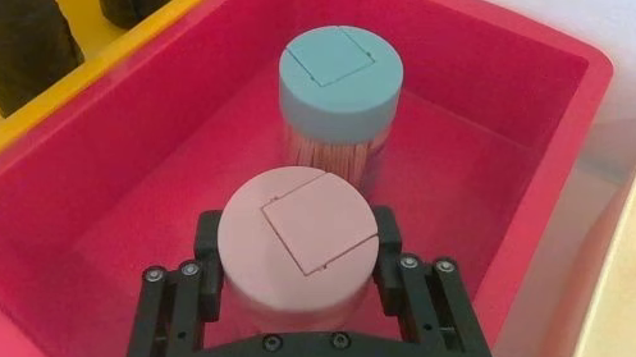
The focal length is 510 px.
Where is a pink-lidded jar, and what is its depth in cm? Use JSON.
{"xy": [298, 239], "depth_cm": 14.6}
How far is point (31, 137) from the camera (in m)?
0.198
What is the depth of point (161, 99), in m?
0.246
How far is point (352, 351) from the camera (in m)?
0.099
